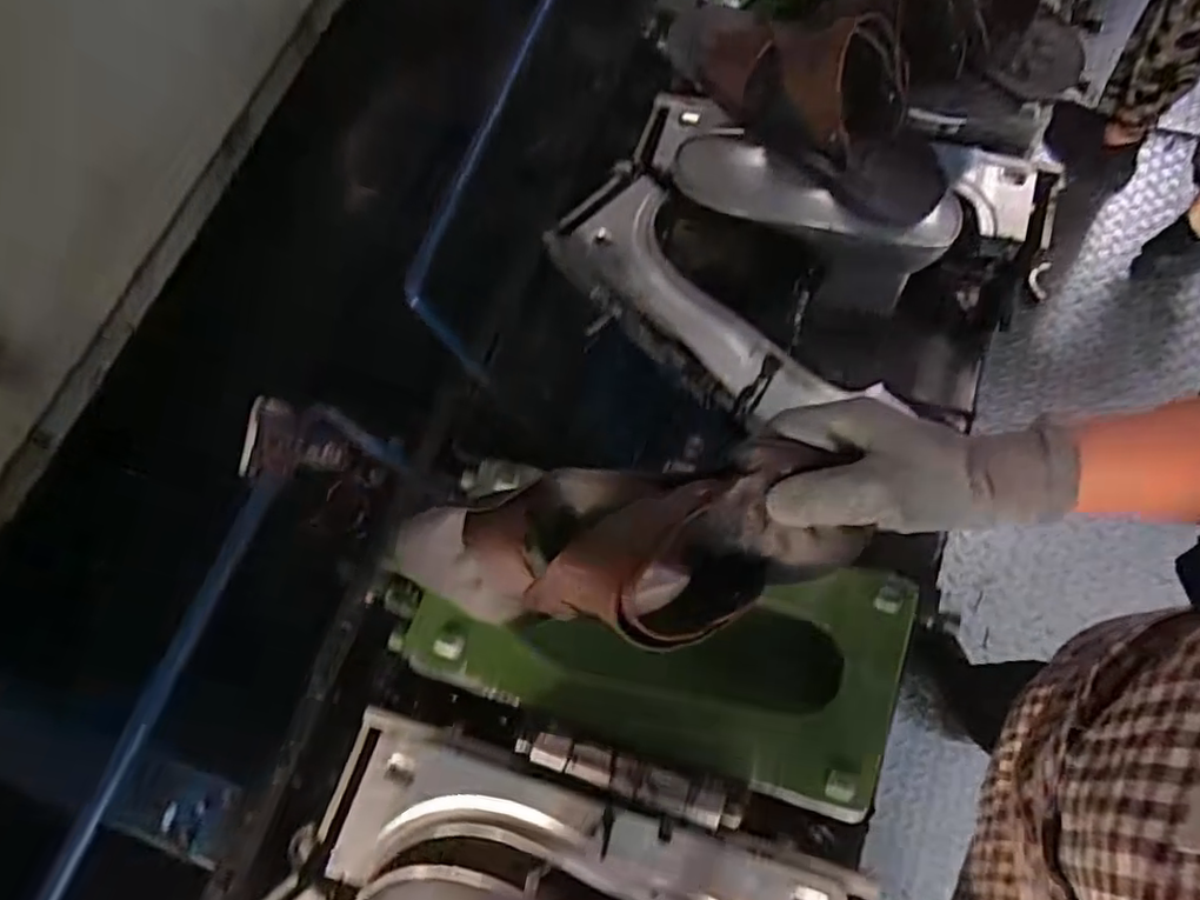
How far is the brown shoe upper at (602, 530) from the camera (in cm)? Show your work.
Opposite edges: (436, 596), (867, 530)
Real size ≈ 24.8 cm
Size in pixels = √((867 − 436)² + (596 − 530)²) = 436 px
Focal length ≈ 740 px
Depth = focal length × real size / size in pixels = 740 × 24.8 / 436 = 42.1 cm
